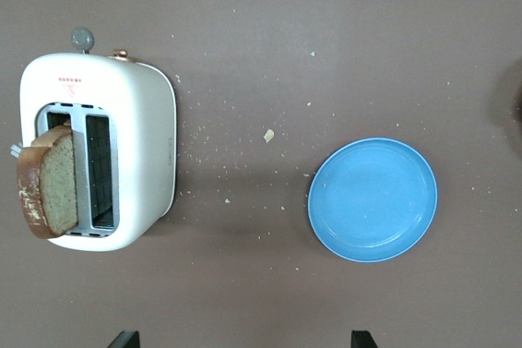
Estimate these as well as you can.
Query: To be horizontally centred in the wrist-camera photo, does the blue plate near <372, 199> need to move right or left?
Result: left
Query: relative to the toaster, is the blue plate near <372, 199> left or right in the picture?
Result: right
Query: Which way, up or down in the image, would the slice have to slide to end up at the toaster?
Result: up
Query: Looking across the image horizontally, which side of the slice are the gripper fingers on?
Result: right
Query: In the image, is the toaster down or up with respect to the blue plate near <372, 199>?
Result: up
